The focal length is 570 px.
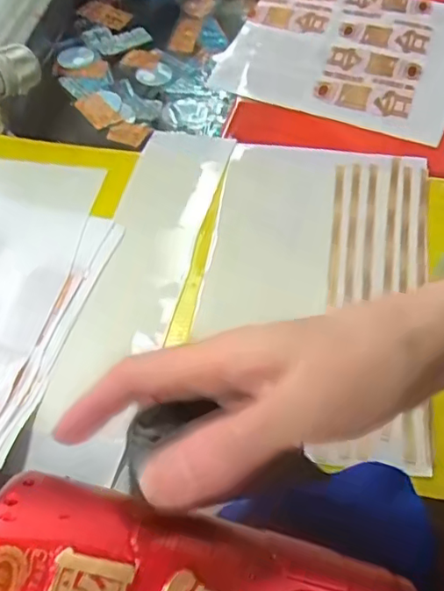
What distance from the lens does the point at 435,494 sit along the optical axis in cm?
31.9

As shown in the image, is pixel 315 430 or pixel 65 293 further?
pixel 65 293

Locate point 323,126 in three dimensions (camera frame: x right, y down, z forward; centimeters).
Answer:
(8.8, -14.7, 48.7)

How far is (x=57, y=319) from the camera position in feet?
1.322

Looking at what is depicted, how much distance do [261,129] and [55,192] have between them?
0.181 metres

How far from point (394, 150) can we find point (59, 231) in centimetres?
27.7

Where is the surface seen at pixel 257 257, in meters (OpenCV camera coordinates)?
(0.026, -0.028, 0.416)

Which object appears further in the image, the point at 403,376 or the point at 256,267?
the point at 256,267

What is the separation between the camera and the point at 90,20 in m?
0.679

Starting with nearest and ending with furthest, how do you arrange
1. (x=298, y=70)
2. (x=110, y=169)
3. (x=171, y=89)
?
(x=110, y=169)
(x=298, y=70)
(x=171, y=89)

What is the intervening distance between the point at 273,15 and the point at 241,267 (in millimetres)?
316

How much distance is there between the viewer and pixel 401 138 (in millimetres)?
469

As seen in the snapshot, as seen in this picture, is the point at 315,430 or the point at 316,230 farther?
the point at 316,230

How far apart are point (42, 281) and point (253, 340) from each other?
0.798 ft

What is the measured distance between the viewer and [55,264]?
0.428 m

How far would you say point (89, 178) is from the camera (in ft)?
1.509

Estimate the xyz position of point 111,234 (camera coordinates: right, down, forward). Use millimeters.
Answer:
(-83, -46, 430)

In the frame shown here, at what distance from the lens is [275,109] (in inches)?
19.44

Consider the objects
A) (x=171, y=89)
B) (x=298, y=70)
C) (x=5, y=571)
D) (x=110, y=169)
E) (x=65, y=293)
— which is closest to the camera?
(x=5, y=571)

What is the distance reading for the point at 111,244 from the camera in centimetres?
42.9

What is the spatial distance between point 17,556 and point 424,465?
22.7 centimetres

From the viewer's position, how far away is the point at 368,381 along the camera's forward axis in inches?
7.79

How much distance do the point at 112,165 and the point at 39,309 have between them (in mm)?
138
